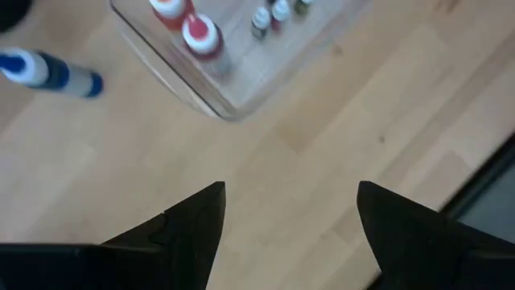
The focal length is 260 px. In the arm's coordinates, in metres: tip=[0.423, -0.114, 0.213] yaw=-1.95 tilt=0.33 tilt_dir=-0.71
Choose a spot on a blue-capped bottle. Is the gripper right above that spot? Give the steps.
Blue-capped bottle: pixel (30, 68)
Where the gripper would land: (249, 157)
Error right in the picture ≈ -0.187 m
Error up in the picture ≈ 0.081 m
Picture right, in the arm's axes = (cos(yaw), sin(yaw)) = (cos(-1.95), sin(-1.95)) = (-0.370, -0.929)
Picture up, in the arm's axes = (-sin(yaw), cos(yaw)) = (0.929, -0.370)
Move = error right · picture right + error up · picture up = -0.187 · (-0.370, -0.929) + 0.081 · (0.929, -0.370) = (0.144, 0.144) m
Goal = tip + move = (0.423, -0.114) + (0.144, 0.144) = (0.567, 0.030) m
Length of the move = √(0.144² + 0.144²) = 0.204 m
Lined up (within 0.02 m)? 0.204 ≥ 0.02, so no
